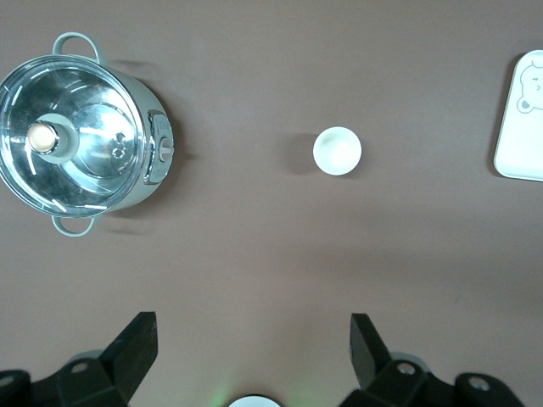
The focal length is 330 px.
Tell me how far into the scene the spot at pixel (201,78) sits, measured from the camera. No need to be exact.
0.60 m
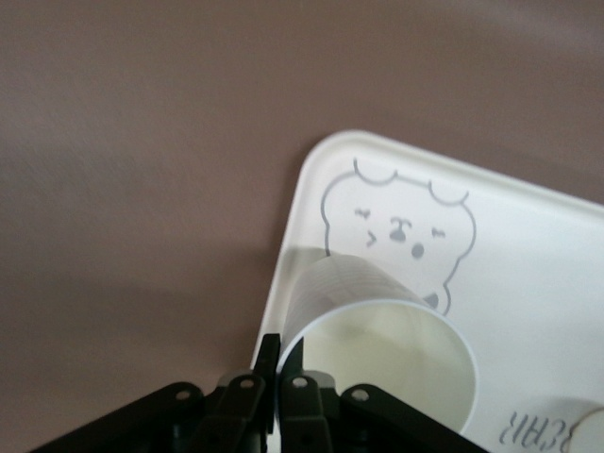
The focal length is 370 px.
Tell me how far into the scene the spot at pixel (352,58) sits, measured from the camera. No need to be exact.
0.22 m
